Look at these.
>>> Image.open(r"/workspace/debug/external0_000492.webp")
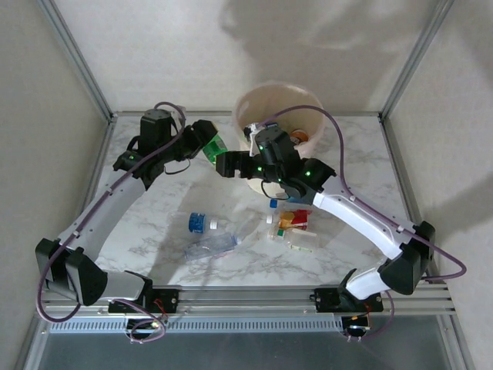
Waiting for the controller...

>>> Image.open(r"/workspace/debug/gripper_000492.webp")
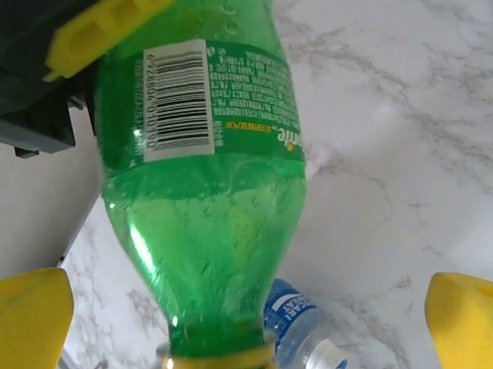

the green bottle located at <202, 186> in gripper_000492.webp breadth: 5.2 centimetres
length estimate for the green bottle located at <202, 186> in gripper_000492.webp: 8.6 centimetres
